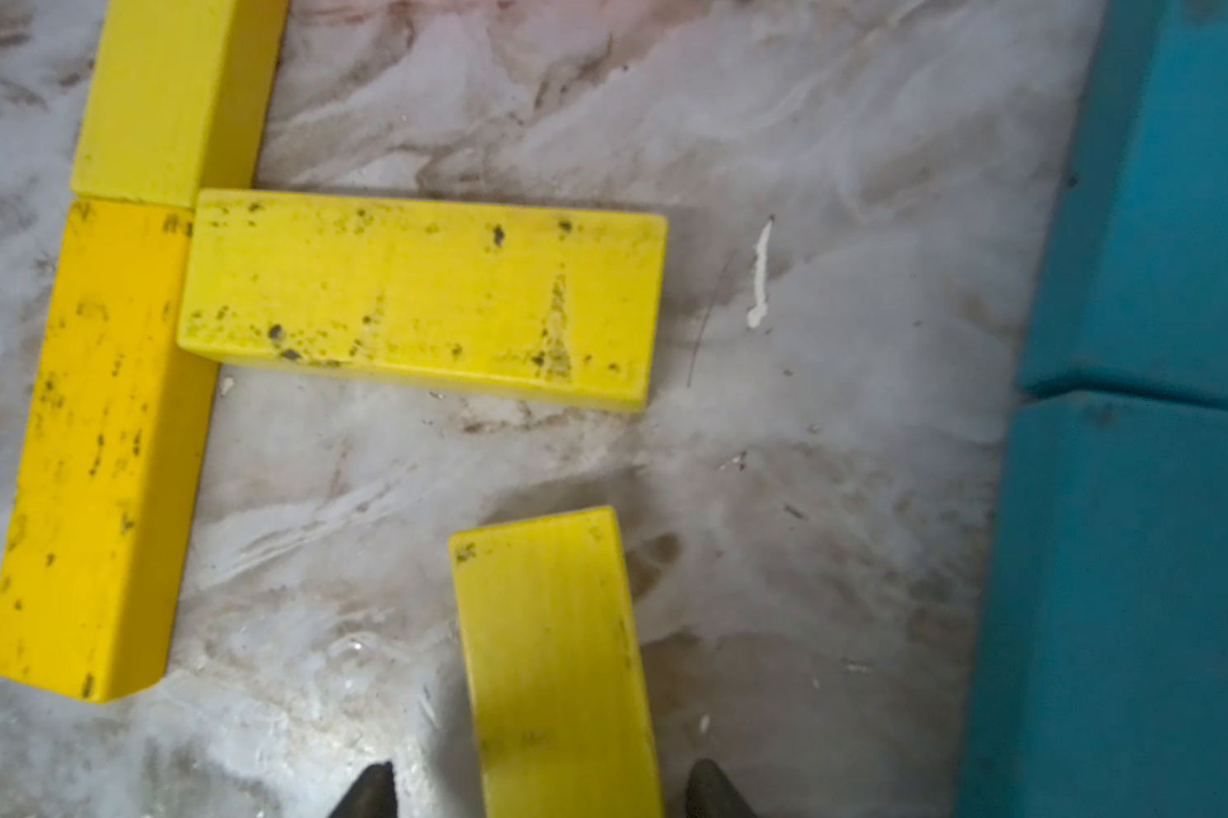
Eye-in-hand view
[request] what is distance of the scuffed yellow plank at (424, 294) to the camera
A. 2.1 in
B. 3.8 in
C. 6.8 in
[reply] B.
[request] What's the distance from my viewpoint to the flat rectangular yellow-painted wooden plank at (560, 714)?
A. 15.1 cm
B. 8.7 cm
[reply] B.
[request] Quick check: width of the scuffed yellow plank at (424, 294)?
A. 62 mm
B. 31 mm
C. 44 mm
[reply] B.
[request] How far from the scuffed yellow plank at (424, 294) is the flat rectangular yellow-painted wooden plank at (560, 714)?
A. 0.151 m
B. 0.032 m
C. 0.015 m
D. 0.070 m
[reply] D.
